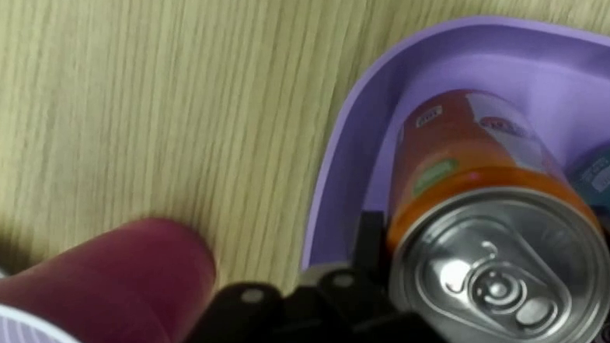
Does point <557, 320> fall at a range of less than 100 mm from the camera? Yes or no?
No
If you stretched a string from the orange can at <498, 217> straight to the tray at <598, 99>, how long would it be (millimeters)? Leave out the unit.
140
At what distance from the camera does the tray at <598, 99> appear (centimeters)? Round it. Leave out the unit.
24
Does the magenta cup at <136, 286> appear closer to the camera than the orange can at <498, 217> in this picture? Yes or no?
No
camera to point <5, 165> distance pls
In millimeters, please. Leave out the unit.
295
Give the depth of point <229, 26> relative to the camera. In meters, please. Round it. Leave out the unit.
0.26
